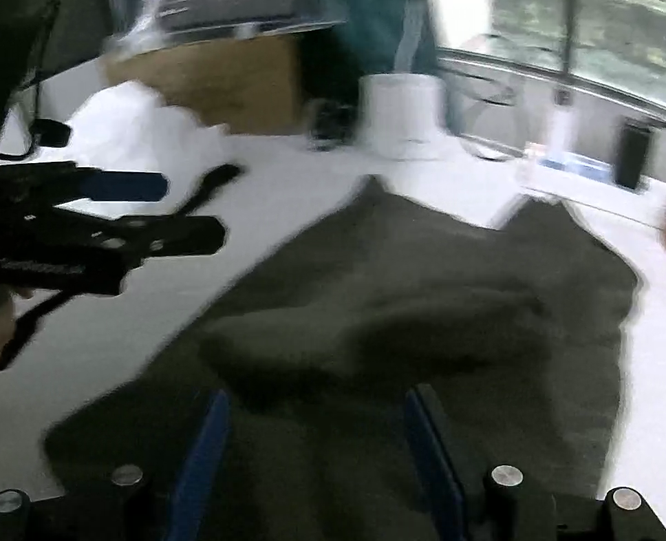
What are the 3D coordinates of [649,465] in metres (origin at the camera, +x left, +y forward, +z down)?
(-0.181, 0.172, 0.108)

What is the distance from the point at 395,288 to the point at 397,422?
0.329ft

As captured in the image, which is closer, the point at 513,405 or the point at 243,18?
the point at 513,405

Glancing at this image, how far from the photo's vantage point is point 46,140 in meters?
0.232

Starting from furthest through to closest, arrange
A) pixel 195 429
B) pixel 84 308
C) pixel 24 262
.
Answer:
pixel 84 308, pixel 24 262, pixel 195 429

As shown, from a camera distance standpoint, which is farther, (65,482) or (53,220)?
(65,482)

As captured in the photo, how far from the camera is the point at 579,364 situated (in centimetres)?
21.9

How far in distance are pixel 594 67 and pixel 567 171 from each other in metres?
0.164

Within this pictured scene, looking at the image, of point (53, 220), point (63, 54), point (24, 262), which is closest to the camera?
point (24, 262)

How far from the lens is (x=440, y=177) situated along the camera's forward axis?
41.7 cm

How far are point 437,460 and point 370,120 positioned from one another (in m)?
0.441

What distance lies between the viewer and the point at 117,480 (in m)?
0.069

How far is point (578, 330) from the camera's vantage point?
0.235 metres

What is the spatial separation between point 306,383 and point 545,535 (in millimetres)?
174

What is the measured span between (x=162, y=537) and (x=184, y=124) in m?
0.449

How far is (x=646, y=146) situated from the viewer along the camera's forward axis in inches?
12.61

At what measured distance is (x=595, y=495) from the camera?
6.53 inches

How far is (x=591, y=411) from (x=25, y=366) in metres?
0.380

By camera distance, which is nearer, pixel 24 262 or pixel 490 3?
pixel 24 262

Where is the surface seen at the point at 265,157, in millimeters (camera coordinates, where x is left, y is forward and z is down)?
(74, 459, -125)

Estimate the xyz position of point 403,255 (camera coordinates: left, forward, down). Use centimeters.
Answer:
(-5.2, 30.9, -1.1)

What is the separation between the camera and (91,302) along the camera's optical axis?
0.300m

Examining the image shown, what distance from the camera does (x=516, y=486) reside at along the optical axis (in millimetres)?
70
